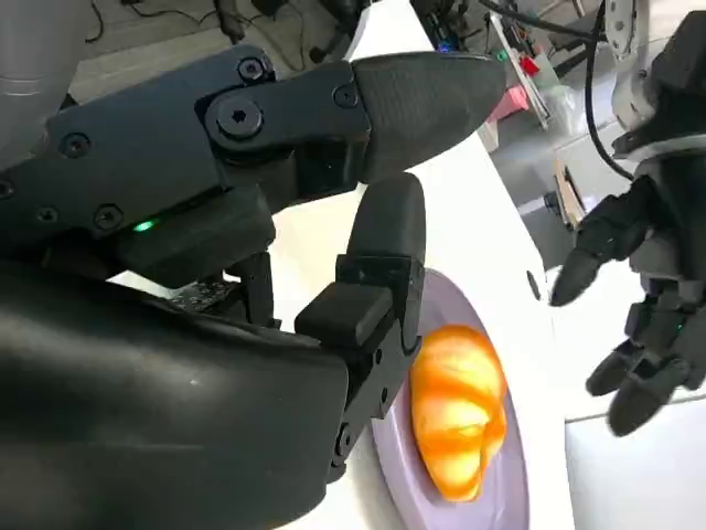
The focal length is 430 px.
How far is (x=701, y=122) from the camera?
0.205 metres

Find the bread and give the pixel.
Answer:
(458,414)

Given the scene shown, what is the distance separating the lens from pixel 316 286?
26.2 centimetres

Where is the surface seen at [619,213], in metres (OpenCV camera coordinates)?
(0.150, -0.031, 0.242)

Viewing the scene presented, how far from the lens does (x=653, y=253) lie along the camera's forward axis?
23.7 centimetres

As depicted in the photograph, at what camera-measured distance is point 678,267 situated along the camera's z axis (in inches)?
8.70

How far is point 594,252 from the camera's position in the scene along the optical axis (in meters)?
0.240

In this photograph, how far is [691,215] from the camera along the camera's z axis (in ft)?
0.696

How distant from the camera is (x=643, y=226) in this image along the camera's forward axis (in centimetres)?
23.8

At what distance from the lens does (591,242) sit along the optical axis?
0.241 meters

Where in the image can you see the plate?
(510, 486)

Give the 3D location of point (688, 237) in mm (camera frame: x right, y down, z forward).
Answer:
(168, -16, 214)
